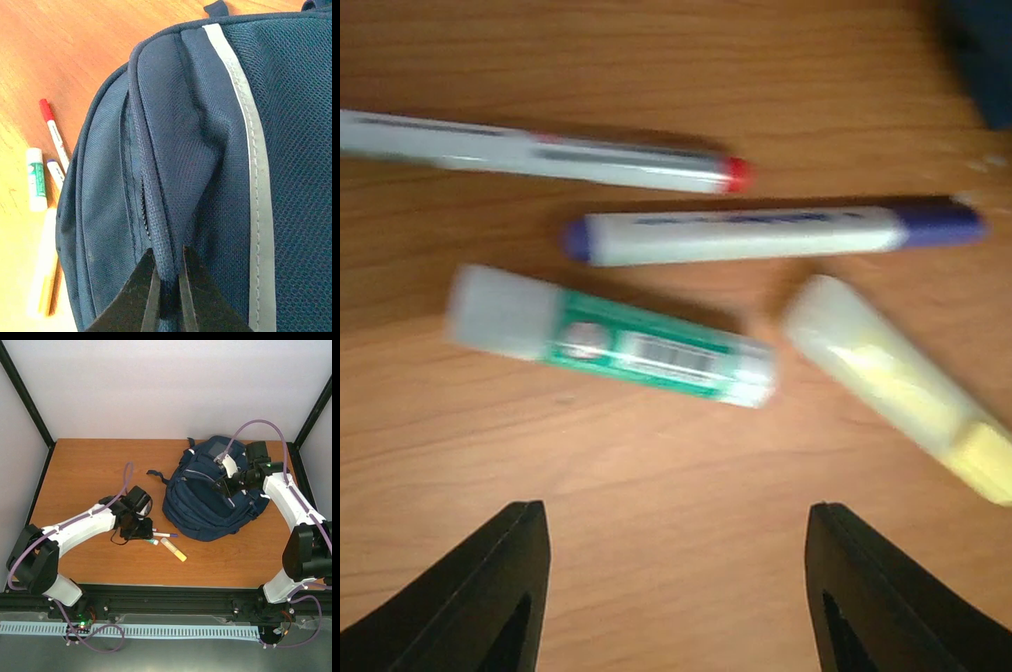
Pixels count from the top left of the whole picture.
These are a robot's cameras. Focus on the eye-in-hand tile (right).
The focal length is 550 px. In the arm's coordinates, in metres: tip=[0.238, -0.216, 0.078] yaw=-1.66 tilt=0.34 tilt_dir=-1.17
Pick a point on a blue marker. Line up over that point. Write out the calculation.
Blue marker: at (772, 231)
Spot straight below the gripper: (609, 399)
Gap right in the picture ≈ 0.043 m
Gap up in the picture ≈ 0.047 m
Picture right, in the arm's axes = (cos(yaw), sin(yaw)) = (cos(-1.66), sin(-1.66)) = (-0.089, -0.996)
Picture up, in the arm's axes = (-sin(yaw), cos(yaw)) = (0.996, -0.089)
Move = gap right × picture right + gap up × picture up = 0.043 × (-0.089, -0.996) + 0.047 × (0.996, -0.089) = (0.043, -0.047) m
Target = tip + move = (0.238, -0.216) + (0.043, -0.047) = (0.281, -0.263) m
Length of the move = √(0.043² + (-0.047)²) = 0.064 m
Already lined up (within 0.02 m)? 0.064 ≥ 0.02, so no
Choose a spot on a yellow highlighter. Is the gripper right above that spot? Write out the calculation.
Yellow highlighter: at (905, 385)
Spot straight below the gripper: (609, 399)
Gap right in the picture ≈ 0.087 m
Gap up in the picture ≈ 0.000 m
Picture right, in the arm's axes = (cos(yaw), sin(yaw)) = (cos(-1.66), sin(-1.66)) = (-0.089, -0.996)
Picture up, in the arm's axes = (-sin(yaw), cos(yaw)) = (0.996, -0.089)
Move = gap right × picture right + gap up × picture up = 0.087 × (-0.089, -0.996) + 0.000 × (0.996, -0.089) = (-0.008, -0.087) m
Target = tip + move = (0.238, -0.216) + (-0.008, -0.087) = (0.230, -0.303) m
Length of the move = √((-0.008)² + (-0.087)²) = 0.087 m
Lined up (within 0.02 m)? 0.087 ≥ 0.02, so no
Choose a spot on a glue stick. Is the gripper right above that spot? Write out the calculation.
Glue stick: at (612, 340)
Spot straight below the gripper: (609, 399)
Gap right in the picture ≈ -0.002 m
Gap up in the picture ≈ 0.023 m
Picture right, in the arm's axes = (cos(yaw), sin(yaw)) = (cos(-1.66), sin(-1.66)) = (-0.089, -0.996)
Picture up, in the arm's axes = (-sin(yaw), cos(yaw)) = (0.996, -0.089)
Move = gap right × picture right + gap up × picture up = -0.002 × (-0.089, -0.996) + 0.023 × (0.996, -0.089) = (0.023, 0.000) m
Target = tip + move = (0.238, -0.216) + (0.023, 0.000) = (0.261, -0.216) m
Length of the move = √(0.023² + 0.000²) = 0.023 m
Lined up (within 0.02 m)? 0.023 ≥ 0.02, so no
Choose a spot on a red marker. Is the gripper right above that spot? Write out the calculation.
Red marker: at (514, 147)
Spot straight below the gripper: (609, 399)
Gap right in the picture ≈ -0.021 m
Gap up in the picture ≈ 0.067 m
Picture right, in the arm's axes = (cos(yaw), sin(yaw)) = (cos(-1.66), sin(-1.66)) = (-0.089, -0.996)
Picture up, in the arm's axes = (-sin(yaw), cos(yaw)) = (0.996, -0.089)
Move = gap right × picture right + gap up × picture up = -0.021 × (-0.089, -0.996) + 0.067 × (0.996, -0.089) = (0.069, 0.015) m
Target = tip + move = (0.238, -0.216) + (0.069, 0.015) = (0.307, -0.201) m
Length of the move = √(0.069² + 0.015²) = 0.071 m
Lined up (within 0.02 m)? 0.071 ≥ 0.02, so no
